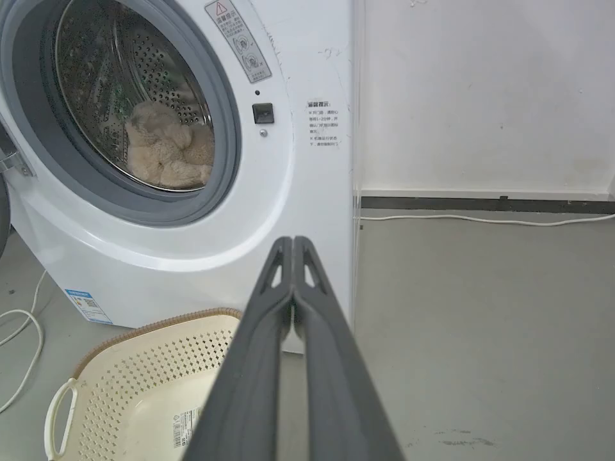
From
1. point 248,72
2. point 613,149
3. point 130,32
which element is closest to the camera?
point 248,72

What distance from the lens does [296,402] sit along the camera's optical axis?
550 millimetres

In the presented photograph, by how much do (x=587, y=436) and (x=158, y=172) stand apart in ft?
2.725

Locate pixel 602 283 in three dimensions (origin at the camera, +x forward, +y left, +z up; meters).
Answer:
(0.710, -0.647, -0.118)

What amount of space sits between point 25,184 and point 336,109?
51.2 cm

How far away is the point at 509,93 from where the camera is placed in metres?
0.742

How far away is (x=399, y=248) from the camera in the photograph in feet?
2.809

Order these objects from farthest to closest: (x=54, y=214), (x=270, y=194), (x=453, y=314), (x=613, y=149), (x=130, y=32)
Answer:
(x=613, y=149) → (x=453, y=314) → (x=54, y=214) → (x=130, y=32) → (x=270, y=194)

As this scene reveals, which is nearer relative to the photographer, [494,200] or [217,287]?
[217,287]

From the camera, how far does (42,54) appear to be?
39.5 centimetres

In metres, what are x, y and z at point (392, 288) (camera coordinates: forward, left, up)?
(0.754, -0.197, -0.136)

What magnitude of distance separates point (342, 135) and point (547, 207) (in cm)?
83.5

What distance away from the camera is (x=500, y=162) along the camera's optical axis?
33.23 inches

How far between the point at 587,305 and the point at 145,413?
2.963 ft

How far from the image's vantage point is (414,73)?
29.46 inches

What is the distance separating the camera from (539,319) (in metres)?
0.657

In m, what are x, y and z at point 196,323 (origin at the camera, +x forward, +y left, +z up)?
(0.539, 0.197, -0.163)

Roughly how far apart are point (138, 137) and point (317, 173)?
0.371 m

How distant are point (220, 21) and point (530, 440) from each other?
0.710 metres

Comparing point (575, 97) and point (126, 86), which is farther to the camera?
point (575, 97)

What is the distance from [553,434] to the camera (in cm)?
49.7

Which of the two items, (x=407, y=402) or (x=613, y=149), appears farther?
(x=613, y=149)

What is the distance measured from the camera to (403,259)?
821 millimetres
